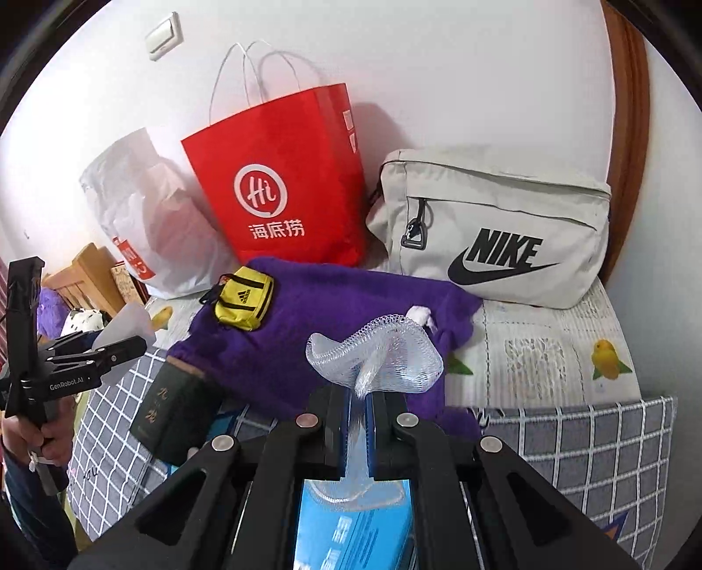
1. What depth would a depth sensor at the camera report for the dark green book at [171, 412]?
22.4 cm
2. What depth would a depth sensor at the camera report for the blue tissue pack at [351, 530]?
13.9 cm
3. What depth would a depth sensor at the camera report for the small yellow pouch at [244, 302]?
37.8 cm
